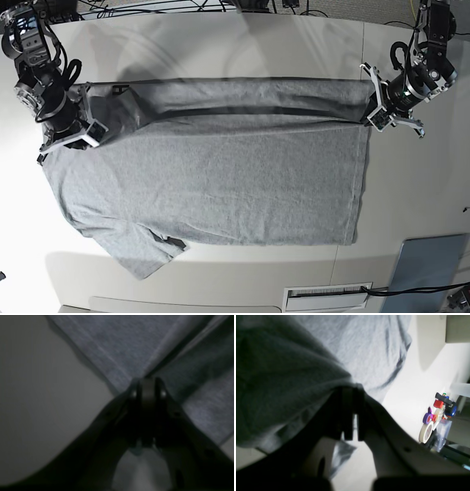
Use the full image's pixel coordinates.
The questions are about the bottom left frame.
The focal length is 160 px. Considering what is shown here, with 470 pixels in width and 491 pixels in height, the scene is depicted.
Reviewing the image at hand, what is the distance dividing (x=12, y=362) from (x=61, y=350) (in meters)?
0.092

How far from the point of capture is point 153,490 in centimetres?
16.0

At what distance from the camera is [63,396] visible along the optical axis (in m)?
0.222

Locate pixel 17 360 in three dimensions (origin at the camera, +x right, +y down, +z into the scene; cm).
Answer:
(-14.2, -6.2, 26.3)

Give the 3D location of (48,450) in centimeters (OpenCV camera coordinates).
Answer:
(-8.3, 5.9, 22.7)

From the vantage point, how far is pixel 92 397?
201 mm

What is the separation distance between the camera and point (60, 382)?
0.224m

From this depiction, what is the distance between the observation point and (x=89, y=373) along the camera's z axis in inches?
7.97

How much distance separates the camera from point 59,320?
0.224m

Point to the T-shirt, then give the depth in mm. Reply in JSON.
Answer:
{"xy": [130, 338], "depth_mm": 176}

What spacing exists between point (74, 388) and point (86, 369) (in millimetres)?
29

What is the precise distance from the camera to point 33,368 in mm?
248

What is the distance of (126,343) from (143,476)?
0.461ft

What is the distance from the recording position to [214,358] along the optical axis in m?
0.124

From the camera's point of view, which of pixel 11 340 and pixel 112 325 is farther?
pixel 11 340

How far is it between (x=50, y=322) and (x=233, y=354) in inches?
8.90

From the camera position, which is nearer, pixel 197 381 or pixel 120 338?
pixel 197 381
